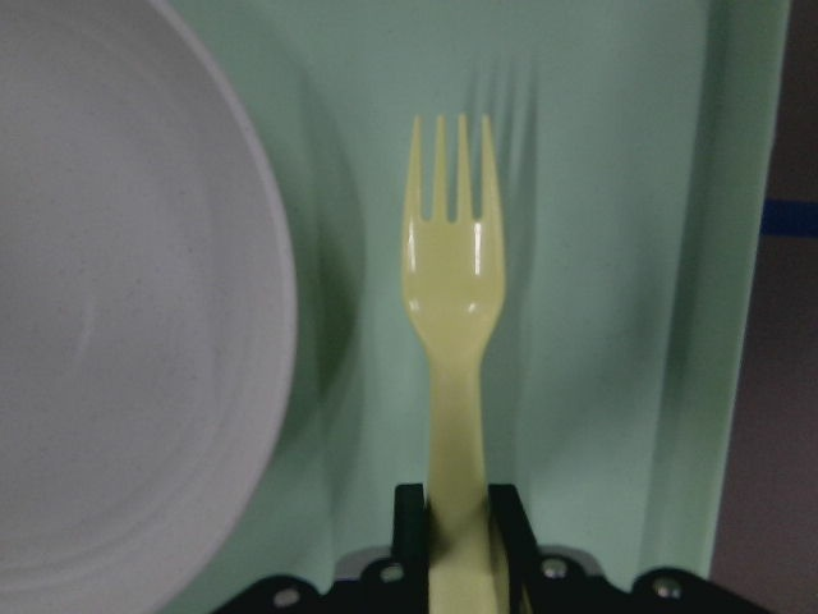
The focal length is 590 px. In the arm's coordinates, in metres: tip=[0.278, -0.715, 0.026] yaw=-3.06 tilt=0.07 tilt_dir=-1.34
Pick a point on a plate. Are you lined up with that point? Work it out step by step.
Plate: at (148, 280)
Where the gripper would land: (456, 522)
Gap right in the picture ≈ -0.087 m
Gap up in the picture ≈ 0.067 m
Picture right, in the arm's axes = (cos(yaw), sin(yaw)) = (cos(-3.06), sin(-3.06)) = (-0.997, -0.082)
Picture up, in the arm's axes = (-sin(yaw), cos(yaw)) = (0.082, -0.997)
Move = gap right × picture right + gap up × picture up = -0.087 × (-0.997, -0.082) + 0.067 × (0.082, -0.997) = (0.092, -0.060) m
Target = tip + move = (0.278, -0.715) + (0.092, -0.060) = (0.370, -0.775) m
Length of the move = √(0.092² + (-0.060)²) = 0.110 m
Lined up (within 0.02 m)? 0.110 ≥ 0.02, so no
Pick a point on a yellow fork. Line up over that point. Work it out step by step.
Yellow fork: at (453, 256)
Where the gripper would land: (456, 522)
Gap right in the picture ≈ 0.001 m
Gap up in the picture ≈ 0.072 m
Picture right, in the arm's axes = (cos(yaw), sin(yaw)) = (cos(-3.06), sin(-3.06)) = (-0.997, -0.082)
Picture up, in the arm's axes = (-sin(yaw), cos(yaw)) = (0.082, -0.997)
Move = gap right × picture right + gap up × picture up = 0.001 × (-0.997, -0.082) + 0.072 × (0.082, -0.997) = (0.005, -0.072) m
Target = tip + move = (0.278, -0.715) + (0.005, -0.072) = (0.283, -0.787) m
Length of the move = √(0.005² + (-0.072)²) = 0.072 m
Lined up before the move (within 0.02 m)? 0.072 ≥ 0.02, so no
